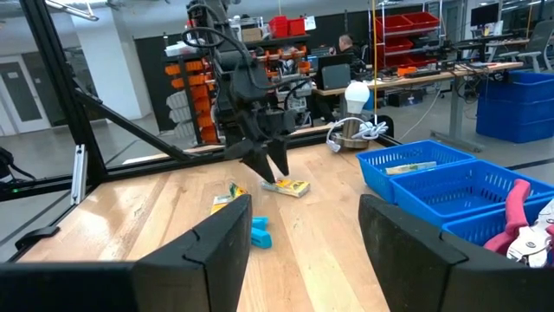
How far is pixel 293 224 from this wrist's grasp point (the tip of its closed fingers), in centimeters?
32.9

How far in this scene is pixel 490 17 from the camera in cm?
320.9

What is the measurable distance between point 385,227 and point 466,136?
11.748ft

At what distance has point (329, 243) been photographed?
37.2cm

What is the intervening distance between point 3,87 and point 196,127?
11.539 ft

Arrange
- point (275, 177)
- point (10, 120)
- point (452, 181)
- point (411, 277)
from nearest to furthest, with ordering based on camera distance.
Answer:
point (411, 277), point (452, 181), point (275, 177), point (10, 120)

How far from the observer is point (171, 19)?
399.0cm

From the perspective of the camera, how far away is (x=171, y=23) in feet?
13.141

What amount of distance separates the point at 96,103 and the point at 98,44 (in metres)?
4.286

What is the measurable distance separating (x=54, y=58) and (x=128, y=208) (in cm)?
37.5

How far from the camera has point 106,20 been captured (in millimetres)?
3951

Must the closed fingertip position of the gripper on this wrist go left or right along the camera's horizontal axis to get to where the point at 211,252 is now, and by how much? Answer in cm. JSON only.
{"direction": "left", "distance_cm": 2.5}

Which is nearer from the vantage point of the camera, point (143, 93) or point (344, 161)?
point (344, 161)

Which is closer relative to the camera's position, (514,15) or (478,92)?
(478,92)

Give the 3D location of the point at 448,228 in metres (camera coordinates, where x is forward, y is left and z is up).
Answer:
(0.286, -0.175, -0.072)

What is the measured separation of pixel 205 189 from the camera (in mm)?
594

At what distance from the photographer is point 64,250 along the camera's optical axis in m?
0.440

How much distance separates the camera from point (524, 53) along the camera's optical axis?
3.103 m

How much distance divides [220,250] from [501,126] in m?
3.508

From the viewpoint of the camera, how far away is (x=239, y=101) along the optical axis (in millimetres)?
500

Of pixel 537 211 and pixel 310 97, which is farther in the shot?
pixel 310 97

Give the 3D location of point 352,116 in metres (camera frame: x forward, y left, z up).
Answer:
(0.683, -0.181, 0.102)

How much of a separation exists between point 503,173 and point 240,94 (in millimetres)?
403

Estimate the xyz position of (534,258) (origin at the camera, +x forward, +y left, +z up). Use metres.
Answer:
(0.232, -0.214, -0.084)

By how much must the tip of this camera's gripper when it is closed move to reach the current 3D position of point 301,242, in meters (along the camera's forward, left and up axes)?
(0.275, -0.021, -0.096)

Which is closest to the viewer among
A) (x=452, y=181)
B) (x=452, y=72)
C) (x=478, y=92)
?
(x=452, y=181)

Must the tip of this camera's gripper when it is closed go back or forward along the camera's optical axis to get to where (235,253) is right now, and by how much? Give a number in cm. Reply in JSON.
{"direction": "back", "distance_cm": 3.0}
